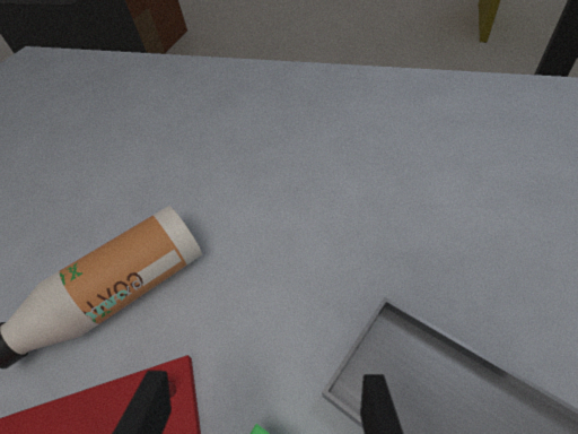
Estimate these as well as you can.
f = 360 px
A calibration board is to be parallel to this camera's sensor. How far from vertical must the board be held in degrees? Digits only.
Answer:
50
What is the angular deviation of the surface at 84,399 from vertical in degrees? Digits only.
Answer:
90
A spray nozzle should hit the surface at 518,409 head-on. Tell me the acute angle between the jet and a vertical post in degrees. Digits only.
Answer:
0
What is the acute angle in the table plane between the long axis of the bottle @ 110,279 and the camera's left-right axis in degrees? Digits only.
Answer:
39
